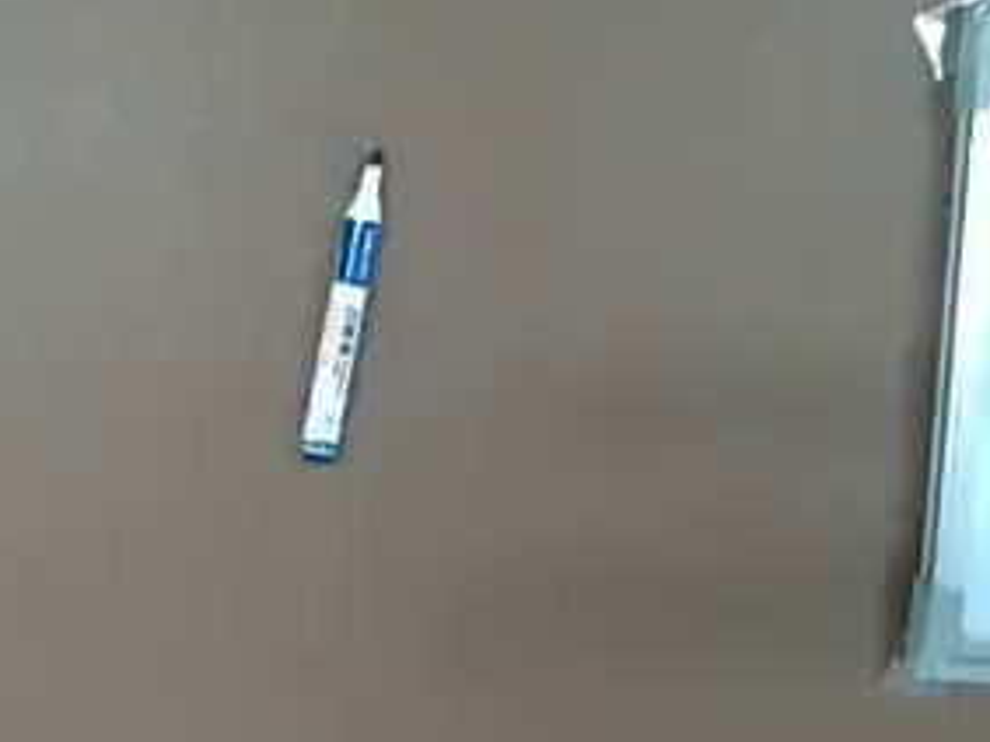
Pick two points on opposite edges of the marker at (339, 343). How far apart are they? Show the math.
Actual span ≈ 13.8 cm
Edge pixels: (315, 463), (378, 151)
Span in pixels = √((378 − 315)² + (463 − 151)²) = 318 px
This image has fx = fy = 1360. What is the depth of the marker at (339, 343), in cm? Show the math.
Distance = focal length × actual span ÷ span in pixels = 1360 × 13.8 ÷ 318 = 59.0 cm
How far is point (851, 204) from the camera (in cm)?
58.7
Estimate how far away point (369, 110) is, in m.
0.583
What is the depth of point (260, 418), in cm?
60.9
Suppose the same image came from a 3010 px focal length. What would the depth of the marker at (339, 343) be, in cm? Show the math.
Distance = focal length × actual span ÷ span in pixels = 3010 × 13.8 ÷ 318 = 130.6 cm
